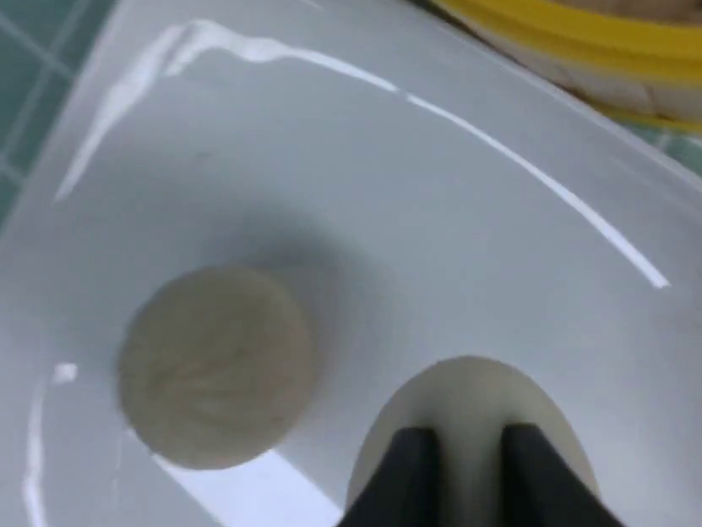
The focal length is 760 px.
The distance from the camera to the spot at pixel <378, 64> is 23.3 cm.
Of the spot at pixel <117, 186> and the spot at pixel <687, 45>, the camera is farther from the spot at pixel <117, 186>.
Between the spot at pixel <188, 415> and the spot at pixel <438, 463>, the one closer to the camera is the spot at pixel <438, 463>.
